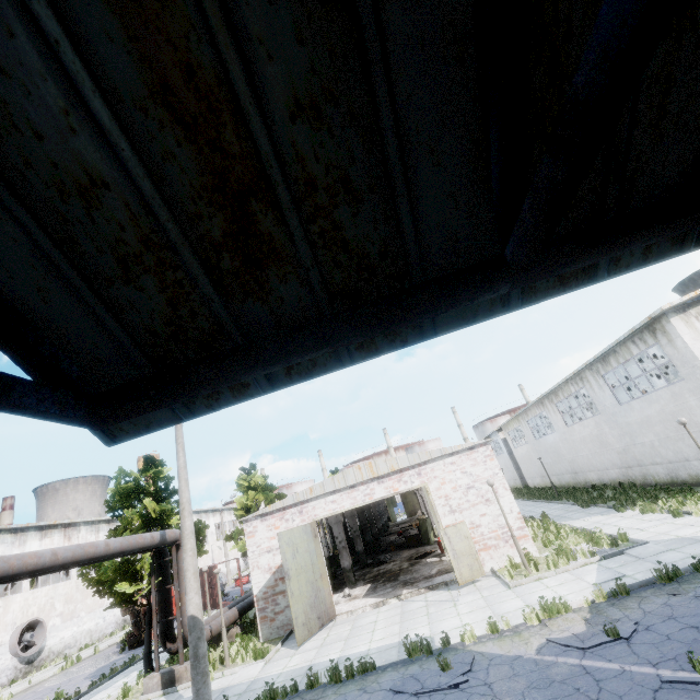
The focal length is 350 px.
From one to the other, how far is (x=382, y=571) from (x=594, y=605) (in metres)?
15.0

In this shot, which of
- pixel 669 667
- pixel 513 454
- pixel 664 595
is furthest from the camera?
pixel 513 454

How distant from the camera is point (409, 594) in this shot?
49.2ft

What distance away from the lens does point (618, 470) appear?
2414 centimetres

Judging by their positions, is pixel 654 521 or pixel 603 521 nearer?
pixel 654 521

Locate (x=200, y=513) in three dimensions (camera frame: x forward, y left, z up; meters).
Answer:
(50.19, 21.41, -23.45)

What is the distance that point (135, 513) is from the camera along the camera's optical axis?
16.4 metres

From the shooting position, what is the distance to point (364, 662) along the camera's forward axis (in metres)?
9.55

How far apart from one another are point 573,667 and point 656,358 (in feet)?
120

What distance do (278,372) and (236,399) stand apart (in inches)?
7.8

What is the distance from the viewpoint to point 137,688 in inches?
566

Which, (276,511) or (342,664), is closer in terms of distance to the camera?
(342,664)

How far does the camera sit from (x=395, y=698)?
7797 millimetres

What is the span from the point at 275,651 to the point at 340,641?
291 centimetres

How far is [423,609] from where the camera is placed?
12836 mm

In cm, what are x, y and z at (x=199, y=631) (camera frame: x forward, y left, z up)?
(988, 425, -795)

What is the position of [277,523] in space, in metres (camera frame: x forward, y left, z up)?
(16.95, 3.52, -8.40)

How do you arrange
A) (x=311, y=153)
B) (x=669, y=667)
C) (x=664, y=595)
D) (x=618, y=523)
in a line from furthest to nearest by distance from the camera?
(x=618, y=523) → (x=664, y=595) → (x=669, y=667) → (x=311, y=153)

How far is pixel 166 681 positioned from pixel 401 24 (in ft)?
62.7

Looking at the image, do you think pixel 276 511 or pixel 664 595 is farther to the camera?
pixel 276 511

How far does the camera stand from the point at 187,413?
131 centimetres

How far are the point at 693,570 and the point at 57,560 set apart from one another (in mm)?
17313

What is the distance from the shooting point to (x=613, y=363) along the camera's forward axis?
2112 centimetres
